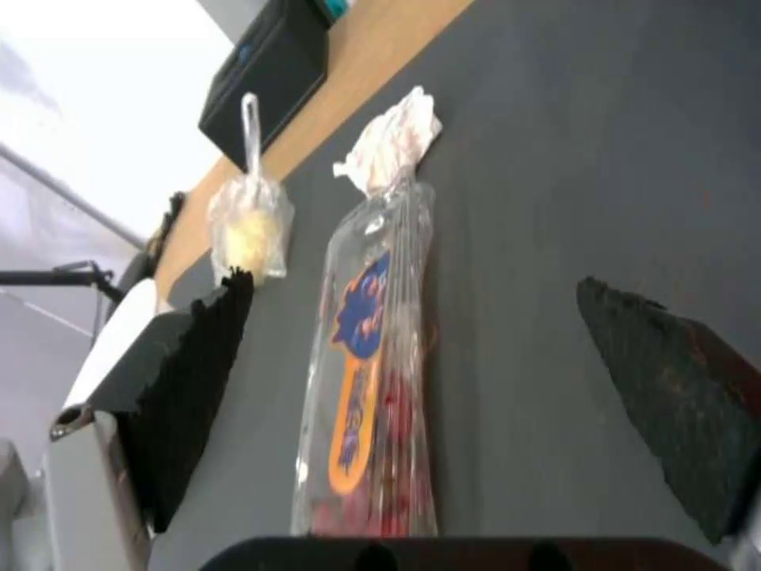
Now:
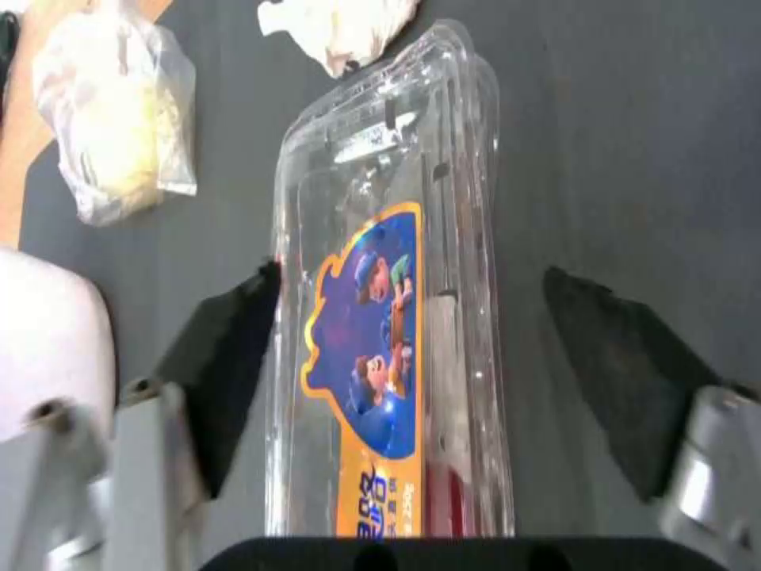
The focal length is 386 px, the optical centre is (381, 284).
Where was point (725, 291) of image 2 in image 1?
[548, 274]
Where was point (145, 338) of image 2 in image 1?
[239, 366]
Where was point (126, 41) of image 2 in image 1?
[260, 190]
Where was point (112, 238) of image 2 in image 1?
hidden
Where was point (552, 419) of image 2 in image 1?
[468, 354]
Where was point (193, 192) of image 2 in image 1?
[283, 275]
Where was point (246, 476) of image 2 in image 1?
[294, 433]
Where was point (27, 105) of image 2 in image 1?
[180, 247]
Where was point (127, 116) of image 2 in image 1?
[254, 229]
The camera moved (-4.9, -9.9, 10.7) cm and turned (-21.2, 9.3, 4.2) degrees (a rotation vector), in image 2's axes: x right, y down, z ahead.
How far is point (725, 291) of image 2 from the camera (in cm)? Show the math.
In image 1: (548, 274)
Lens distortion: small
Without the rotation = (548, 274) rotated by (21.2, -9.3, -4.2) degrees = (482, 117)
Parallax in x = 482 − 725 = -243 px
Pixels from centre = 482 − 381 = 101 px
Depth = (focal length × move right − pixels from centre × move ahead) ÷ parallax = (386 × (-4.9) − 101 × 10.7) ÷ (-243) = (-1891.4 − 1080.7) ÷ (-243) = -2972.1 ÷ (-243) = 12.2 cm
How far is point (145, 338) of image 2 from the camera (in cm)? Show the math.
In image 1: (239, 366)
Lens distortion: small, but non-square pixels can throw off triangulation
Depth ≈ 27.7 cm
